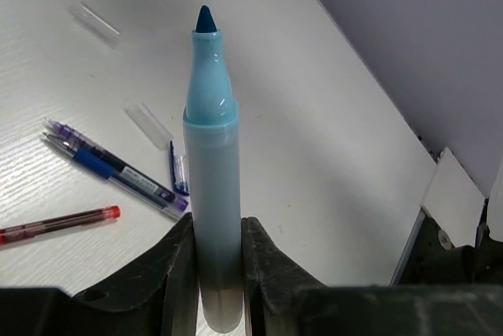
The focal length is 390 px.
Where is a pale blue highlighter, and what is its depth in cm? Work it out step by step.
Location: (210, 117)
Edge pixels: (189, 170), (238, 168)
Apparent size = sqrt((238 - 189)^2 + (170 - 168)^2) = 49 px
True size: about 1.3 cm
Distance from the camera = focal length * true size / apparent size = 390 * 1.3 / 49 = 10.3 cm
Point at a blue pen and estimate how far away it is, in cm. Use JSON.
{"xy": [82, 157], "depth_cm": 27.8}
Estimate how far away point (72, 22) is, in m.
0.324
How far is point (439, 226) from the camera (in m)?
0.543
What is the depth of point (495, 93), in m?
0.594
